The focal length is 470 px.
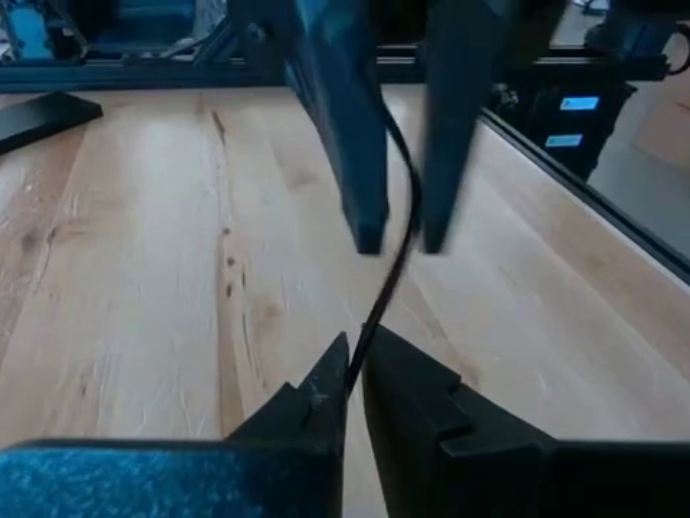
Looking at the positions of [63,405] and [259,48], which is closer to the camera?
[259,48]

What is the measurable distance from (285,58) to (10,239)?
0.632 ft

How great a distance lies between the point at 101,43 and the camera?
414 millimetres

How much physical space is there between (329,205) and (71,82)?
279 mm

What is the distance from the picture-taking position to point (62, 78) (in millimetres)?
382

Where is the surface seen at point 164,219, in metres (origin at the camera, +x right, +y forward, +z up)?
(-0.101, 0.253, 0.022)

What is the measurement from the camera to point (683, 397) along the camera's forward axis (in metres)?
0.191

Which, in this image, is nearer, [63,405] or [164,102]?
[63,405]

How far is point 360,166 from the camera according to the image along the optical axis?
7.4cm

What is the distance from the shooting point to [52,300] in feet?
0.643

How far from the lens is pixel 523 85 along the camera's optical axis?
20.01 inches

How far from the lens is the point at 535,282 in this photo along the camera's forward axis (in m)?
0.242

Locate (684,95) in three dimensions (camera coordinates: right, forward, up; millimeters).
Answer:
(1642, 2371, 791)

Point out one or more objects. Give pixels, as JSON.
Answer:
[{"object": "zip tie", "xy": [388, 284]}]

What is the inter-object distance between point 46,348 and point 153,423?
0.195 feet

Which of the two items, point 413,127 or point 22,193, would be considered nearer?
point 22,193

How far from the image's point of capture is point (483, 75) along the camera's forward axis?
0.248 ft

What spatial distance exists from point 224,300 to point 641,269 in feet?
0.718
